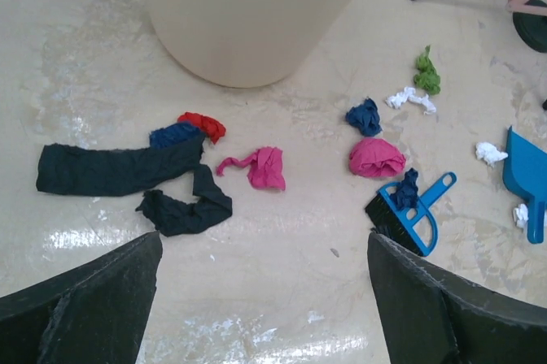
Q: Toward the pink wad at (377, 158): must the dustpan shift left or right in the frame?
A: left
Q: Is the pink wad more than 3 cm wide from edge to edge?
A: Yes.
